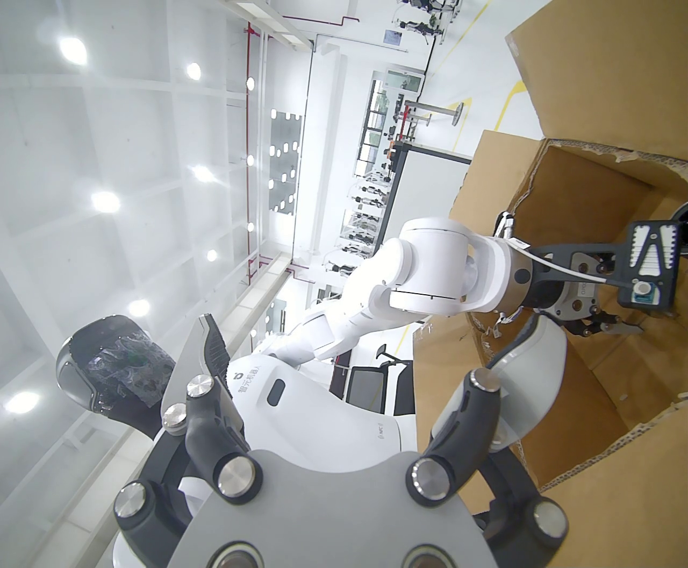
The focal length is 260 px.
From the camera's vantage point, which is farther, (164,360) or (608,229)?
(164,360)

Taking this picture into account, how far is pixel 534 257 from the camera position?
0.233m

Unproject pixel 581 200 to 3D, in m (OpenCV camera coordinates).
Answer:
(0.303, -0.110, 0.306)

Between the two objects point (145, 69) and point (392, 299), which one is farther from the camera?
point (145, 69)

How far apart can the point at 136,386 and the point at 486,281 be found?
0.607 meters

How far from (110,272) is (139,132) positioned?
189.6cm

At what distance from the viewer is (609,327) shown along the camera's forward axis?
10.11 inches

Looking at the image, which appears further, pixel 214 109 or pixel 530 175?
pixel 214 109

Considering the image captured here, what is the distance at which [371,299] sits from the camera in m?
0.306

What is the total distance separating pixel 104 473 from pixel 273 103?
21.186 feet

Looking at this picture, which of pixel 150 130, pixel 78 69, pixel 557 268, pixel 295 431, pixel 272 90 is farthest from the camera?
pixel 272 90

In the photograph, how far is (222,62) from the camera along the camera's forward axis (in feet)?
12.757

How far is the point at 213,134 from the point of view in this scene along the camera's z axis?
4.236 m

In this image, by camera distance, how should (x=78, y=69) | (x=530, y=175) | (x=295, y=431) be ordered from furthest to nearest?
1. (x=78, y=69)
2. (x=295, y=431)
3. (x=530, y=175)

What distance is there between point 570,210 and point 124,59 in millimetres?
4588

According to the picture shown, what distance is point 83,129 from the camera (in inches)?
106.08

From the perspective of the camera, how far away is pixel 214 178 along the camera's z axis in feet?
14.750

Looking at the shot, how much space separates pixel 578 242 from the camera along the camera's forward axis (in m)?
0.333

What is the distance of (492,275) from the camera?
0.836 ft

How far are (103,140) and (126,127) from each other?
0.339 m

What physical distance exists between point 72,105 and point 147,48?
121.4 centimetres

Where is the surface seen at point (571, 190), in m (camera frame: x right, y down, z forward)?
(0.286, -0.121, 0.302)

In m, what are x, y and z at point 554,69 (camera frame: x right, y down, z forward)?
(0.195, -0.198, 0.210)
